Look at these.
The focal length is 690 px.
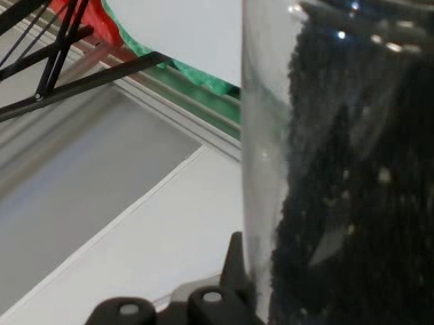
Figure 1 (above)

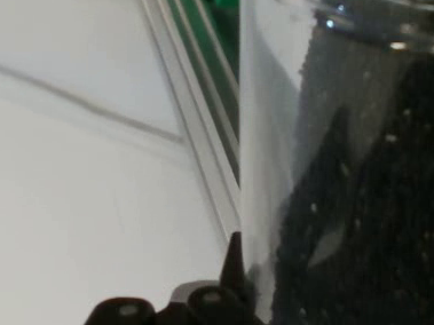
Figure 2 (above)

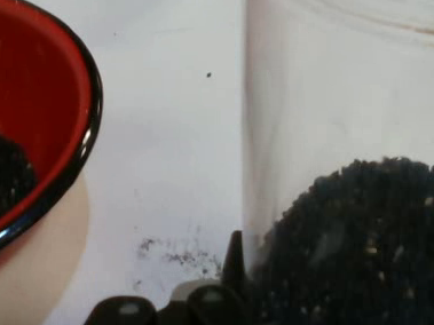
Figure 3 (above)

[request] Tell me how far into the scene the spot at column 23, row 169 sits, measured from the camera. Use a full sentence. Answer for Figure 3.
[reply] From where the picture was taken, the spot at column 23, row 169 is about 0.290 meters away.
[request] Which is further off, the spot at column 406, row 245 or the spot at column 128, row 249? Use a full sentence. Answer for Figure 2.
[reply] Depth comparison of the spot at column 406, row 245 and the spot at column 128, row 249: the farther is the spot at column 128, row 249.
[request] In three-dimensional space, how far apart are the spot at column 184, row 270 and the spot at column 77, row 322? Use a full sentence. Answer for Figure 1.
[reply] The distance of the spot at column 184, row 270 from the spot at column 77, row 322 is about 0.135 meters.
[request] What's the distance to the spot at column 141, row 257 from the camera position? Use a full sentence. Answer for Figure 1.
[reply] From where the picture was taken, the spot at column 141, row 257 is about 0.826 meters away.
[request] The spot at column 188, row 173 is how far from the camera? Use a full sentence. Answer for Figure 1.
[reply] The spot at column 188, row 173 has a depth from the camera of 0.899 meters.
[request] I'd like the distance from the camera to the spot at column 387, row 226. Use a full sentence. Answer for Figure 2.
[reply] Looking through the camera, the spot at column 387, row 226 is about 0.121 meters away.
